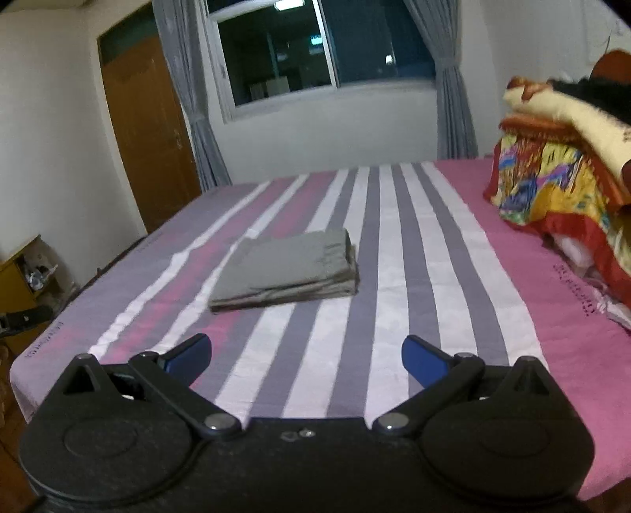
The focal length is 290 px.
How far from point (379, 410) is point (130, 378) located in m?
0.266

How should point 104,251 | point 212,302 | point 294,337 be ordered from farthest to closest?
point 104,251 > point 212,302 > point 294,337

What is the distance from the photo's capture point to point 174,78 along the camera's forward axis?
1.507m

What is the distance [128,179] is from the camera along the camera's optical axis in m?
2.054

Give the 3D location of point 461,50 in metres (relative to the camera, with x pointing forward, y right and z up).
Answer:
(1.299, 0.990, 1.464)

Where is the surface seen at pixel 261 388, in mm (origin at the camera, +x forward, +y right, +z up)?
(328, -62, -143)

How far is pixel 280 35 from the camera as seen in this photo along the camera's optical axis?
151.3 cm

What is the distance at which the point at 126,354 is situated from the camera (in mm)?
397

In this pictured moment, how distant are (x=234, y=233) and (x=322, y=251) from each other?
321 millimetres

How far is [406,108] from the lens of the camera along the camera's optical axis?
5.327ft

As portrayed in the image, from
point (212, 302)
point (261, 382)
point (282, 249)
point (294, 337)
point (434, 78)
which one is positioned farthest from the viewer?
point (434, 78)

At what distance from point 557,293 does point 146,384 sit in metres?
0.563

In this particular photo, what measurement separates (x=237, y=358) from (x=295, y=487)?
36.2cm

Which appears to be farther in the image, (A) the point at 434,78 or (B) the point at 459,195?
(A) the point at 434,78

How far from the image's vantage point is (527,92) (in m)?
0.497

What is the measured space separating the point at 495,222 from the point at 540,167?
0.192m

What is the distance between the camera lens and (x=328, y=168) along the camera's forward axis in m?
1.893

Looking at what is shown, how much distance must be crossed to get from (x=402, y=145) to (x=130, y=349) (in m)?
1.894

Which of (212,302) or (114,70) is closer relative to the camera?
(212,302)

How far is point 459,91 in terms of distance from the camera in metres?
1.405

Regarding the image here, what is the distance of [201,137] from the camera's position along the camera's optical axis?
5.712 feet

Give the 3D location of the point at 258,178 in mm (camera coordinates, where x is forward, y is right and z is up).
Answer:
(1989, -388, 665)
